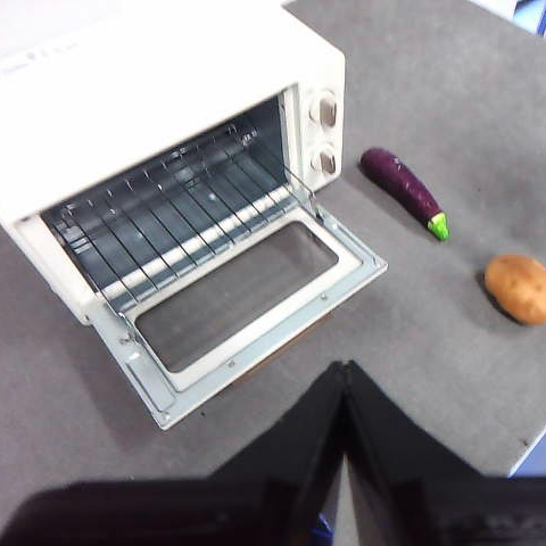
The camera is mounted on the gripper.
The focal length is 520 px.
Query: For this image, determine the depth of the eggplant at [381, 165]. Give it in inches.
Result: Around 27.0 inches.
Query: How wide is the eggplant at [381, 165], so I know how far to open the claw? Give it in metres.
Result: About 0.038 metres across.
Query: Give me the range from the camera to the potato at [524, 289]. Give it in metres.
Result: The camera is 0.566 metres from the potato at [524, 289].
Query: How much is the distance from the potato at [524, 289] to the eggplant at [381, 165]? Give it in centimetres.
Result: Somewhere around 25.0 centimetres.
